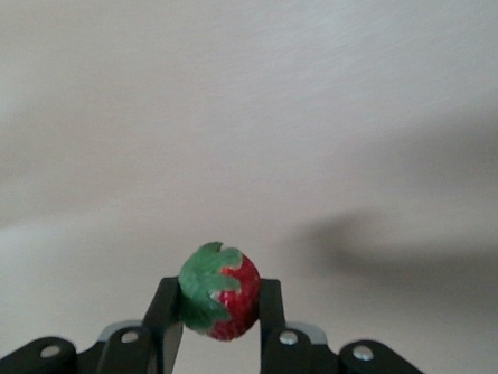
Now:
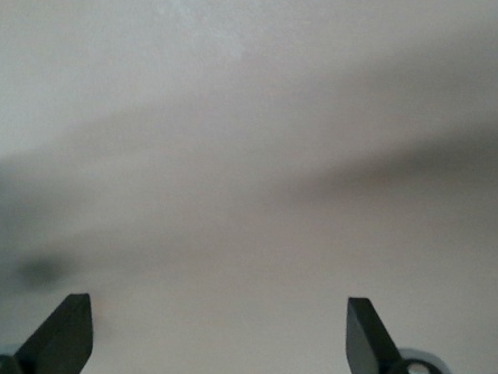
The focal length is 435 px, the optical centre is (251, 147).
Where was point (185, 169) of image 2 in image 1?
[403, 30]
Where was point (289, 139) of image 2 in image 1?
out of view
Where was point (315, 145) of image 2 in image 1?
out of view
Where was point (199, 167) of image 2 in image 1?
[435, 20]
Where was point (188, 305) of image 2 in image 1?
[395, 318]
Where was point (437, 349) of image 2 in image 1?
out of view
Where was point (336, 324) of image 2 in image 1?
out of view
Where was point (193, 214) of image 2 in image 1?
[415, 124]
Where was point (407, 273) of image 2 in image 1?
out of view
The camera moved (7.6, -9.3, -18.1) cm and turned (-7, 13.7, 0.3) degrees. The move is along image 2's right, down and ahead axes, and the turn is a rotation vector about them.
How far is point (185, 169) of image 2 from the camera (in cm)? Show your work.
Match in image 1: (403, 30)
Lens distortion: small
With the camera's turn undone = (403, 30) rotated by (7, -13.7, -0.3) degrees = (296, -22)
Disparity in y = -22 - 169 = -191 px
Pixels from centre = -22 - 147 = -169 px
Depth = (focal length · move down - pixels from centre · move ahead) / disparity = (435 · (-9.3) - (-169) · (-18.1)) / (-191) = (-4045.5 - 3058.9) / (-191) = -7104.4 / (-191) = 37.2 cm
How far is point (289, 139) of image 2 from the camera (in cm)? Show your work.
Match in image 1: out of view, so can't triangulate
Depth ≈ 34.6 cm
